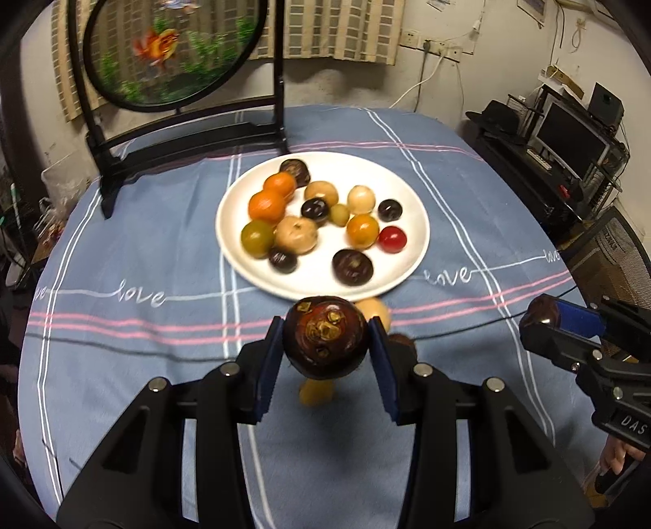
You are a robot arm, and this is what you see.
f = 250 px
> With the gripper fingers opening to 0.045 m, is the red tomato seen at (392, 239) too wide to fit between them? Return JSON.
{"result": false}
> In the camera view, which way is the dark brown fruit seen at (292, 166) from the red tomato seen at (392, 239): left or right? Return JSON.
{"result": "left"}
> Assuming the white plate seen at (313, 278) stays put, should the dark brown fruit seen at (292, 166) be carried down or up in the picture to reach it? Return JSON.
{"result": "down"}
